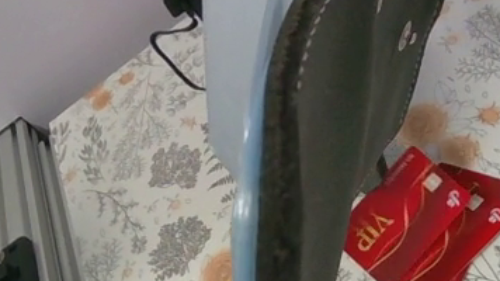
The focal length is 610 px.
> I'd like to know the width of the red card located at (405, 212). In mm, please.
Approximately 54 mm.
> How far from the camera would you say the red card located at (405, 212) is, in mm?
Approximately 407 mm.
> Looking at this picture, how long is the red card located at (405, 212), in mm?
Approximately 84 mm.
